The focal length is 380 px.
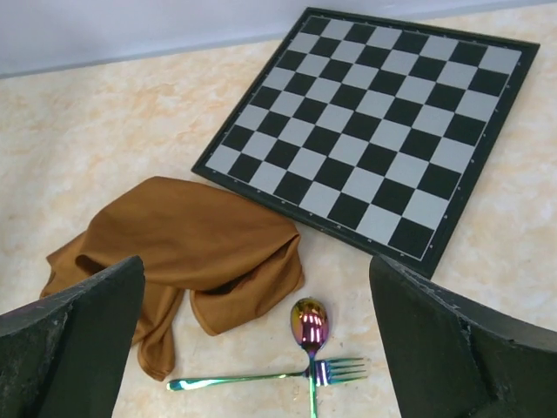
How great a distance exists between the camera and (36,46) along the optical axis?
2.280 feet

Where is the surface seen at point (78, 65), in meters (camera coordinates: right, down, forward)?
(-0.390, -0.279, 0.718)

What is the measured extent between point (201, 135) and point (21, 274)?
32.6cm

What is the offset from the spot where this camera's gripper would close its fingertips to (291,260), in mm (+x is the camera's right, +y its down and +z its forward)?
(22, 34, 258)

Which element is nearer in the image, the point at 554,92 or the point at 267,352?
the point at 267,352

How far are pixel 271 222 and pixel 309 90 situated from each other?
203 mm

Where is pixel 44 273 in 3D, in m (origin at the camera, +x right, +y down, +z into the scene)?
(-0.327, 0.090, 0.512)

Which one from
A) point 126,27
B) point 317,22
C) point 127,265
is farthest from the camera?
point 126,27

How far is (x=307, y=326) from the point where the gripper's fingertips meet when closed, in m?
0.245

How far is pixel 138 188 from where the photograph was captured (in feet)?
1.487

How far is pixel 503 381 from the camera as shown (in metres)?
0.068

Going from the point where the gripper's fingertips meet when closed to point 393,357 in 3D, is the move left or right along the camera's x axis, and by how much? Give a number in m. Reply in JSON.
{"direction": "right", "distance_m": 0.046}

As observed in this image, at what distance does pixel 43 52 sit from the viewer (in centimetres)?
70.8

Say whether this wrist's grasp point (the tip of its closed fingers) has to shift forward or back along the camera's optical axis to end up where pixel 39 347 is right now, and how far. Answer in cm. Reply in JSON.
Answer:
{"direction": "back", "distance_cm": 7.2}

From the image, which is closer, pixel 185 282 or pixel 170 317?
pixel 185 282

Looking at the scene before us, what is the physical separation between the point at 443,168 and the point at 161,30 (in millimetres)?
512

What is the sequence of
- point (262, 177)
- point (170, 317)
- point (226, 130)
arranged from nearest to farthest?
point (170, 317)
point (262, 177)
point (226, 130)

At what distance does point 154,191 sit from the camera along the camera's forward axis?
0.453m

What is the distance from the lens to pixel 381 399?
0.350 metres

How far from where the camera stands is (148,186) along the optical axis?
0.454 metres

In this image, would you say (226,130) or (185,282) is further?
(226,130)

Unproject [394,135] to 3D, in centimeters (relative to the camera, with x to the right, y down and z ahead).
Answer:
(13.5, -8.6, 44.3)

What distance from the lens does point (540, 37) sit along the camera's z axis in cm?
47.5

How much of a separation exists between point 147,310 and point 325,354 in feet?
0.664

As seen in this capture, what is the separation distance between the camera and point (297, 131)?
1.578ft

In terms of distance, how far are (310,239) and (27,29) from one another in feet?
2.125

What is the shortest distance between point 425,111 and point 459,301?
394 mm
